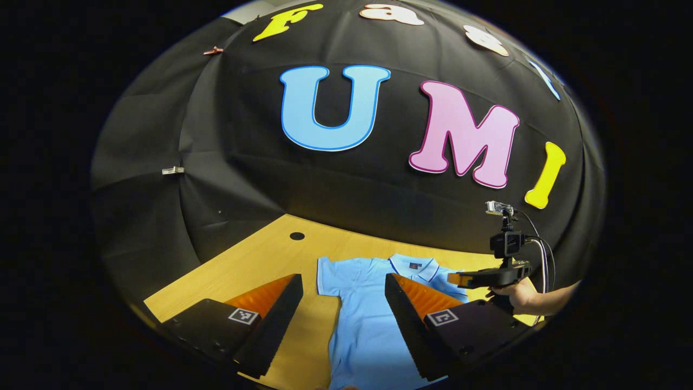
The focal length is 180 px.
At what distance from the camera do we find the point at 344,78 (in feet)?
1.234

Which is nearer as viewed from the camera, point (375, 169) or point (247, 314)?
point (247, 314)

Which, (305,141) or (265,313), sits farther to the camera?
(305,141)

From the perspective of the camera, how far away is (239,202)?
0.617 m

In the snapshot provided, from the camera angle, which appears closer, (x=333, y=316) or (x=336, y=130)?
(x=333, y=316)

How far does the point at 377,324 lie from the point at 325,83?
69.4 centimetres

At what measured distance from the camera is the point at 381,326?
0.259 meters

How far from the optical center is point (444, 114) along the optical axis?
0.355 meters

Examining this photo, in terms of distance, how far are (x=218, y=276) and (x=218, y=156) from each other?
511mm

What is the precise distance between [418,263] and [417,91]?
575 mm

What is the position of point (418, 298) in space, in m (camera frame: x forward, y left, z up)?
(0.095, -0.052, -0.079)

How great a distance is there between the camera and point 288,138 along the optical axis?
488 millimetres

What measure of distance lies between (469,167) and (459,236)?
288mm

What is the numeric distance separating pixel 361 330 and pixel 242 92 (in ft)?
2.878

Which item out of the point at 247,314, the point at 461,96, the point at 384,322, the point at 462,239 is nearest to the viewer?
the point at 247,314

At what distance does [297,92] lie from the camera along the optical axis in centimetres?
41.4

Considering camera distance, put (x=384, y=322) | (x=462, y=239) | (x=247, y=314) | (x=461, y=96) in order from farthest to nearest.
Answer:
(x=462, y=239)
(x=461, y=96)
(x=384, y=322)
(x=247, y=314)

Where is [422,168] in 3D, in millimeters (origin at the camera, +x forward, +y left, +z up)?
(440, -214, 96)

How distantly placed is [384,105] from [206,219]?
2.574 ft

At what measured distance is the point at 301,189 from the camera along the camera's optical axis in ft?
1.923

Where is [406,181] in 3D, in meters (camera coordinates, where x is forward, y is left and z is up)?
(0.478, -0.177, 0.059)

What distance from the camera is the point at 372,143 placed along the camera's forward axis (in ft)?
1.469

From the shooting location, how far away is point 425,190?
47.5 centimetres
